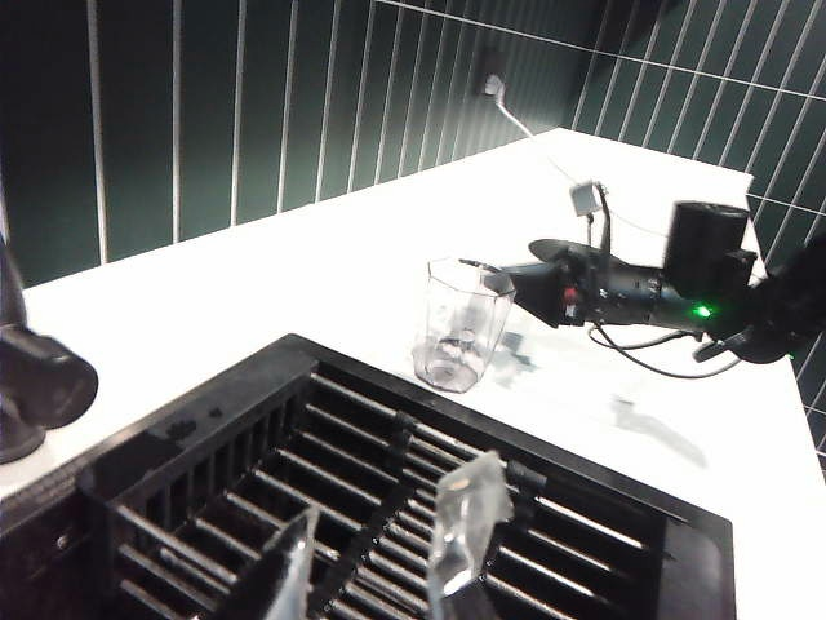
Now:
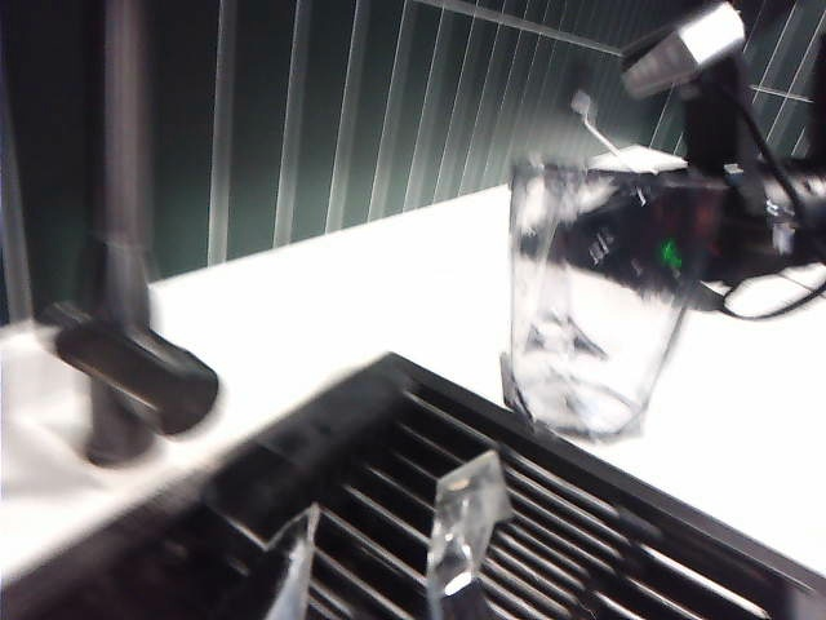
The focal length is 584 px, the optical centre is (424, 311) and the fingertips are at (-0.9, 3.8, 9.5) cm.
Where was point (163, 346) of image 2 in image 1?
[30, 340]
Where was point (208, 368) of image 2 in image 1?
[80, 359]
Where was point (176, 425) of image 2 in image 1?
[46, 416]
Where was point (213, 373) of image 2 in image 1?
[87, 363]
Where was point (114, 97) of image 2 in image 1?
out of view
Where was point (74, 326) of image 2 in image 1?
out of view
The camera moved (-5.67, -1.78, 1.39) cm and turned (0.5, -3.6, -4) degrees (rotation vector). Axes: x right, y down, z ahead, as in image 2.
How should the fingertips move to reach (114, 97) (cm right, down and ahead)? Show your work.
Match in image 1: out of view, so can't triangulate
Estimated depth ~ 27.6 cm
Right of the camera ~ -14.5 cm
Down from the camera ~ -10.0 cm
Offset = (right, down, depth) - fingertips = (-14.5, -10.0, 27.6) - (-0.9, 3.8, 9.5) = (-13.6, -13.8, 18.1) cm
Between the fingers? no
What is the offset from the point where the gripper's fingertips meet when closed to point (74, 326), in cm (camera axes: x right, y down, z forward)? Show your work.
Match in image 1: out of view, so can't triangulate
Estimated depth ~ 24.2 cm
Right of the camera = (x - centre x) * depth / focal length = (74 - 424) * 24.2 / 584 = -14.5 cm
Down from the camera = (y - centre y) * depth / focal length = (326 - 311) * 24.2 / 584 = 0.6 cm
Offset = (right, down, depth) - fingertips = (-14.5, 0.6, 24.2) - (-0.9, 3.8, 9.5) = (-13.6, -3.2, 14.7) cm
Between the fingers? no
